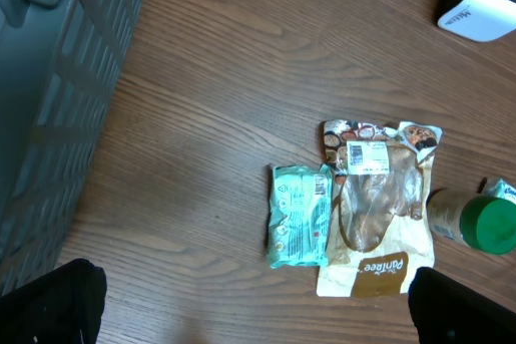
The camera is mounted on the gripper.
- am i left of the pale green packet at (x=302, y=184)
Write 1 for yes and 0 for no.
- 1
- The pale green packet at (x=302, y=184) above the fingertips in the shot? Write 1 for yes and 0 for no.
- 1.
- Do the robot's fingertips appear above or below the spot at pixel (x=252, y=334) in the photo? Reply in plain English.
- The robot's fingertips appear above the spot at pixel (x=252, y=334) in the photo.
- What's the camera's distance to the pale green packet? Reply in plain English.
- 38.1 centimetres from the camera.
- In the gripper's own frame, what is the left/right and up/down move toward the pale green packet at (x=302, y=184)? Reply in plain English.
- Move the gripper 5.4 centimetres to the right and 11.6 centimetres down.
